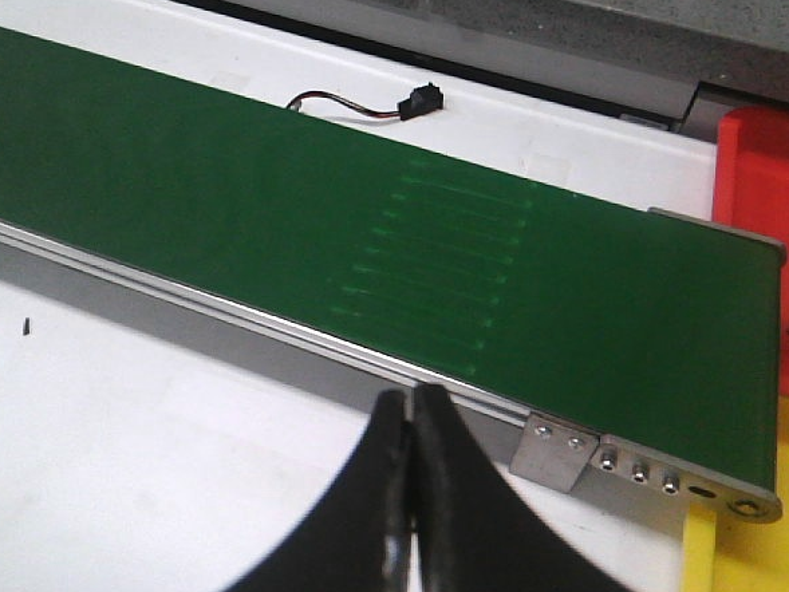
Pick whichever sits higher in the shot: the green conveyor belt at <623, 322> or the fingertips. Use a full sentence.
In the shot, the green conveyor belt at <623, 322> appears higher than the fingertips.
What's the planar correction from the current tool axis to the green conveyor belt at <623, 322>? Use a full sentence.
To center the green conveyor belt at <623, 322> on the tool axis, the gripper moves 4.2 in right and 3.1 in down.
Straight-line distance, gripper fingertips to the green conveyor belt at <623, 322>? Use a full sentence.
The green conveyor belt at <623, 322> is located 9.8 in from the end effector's fingertips.
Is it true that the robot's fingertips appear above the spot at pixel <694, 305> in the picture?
No.
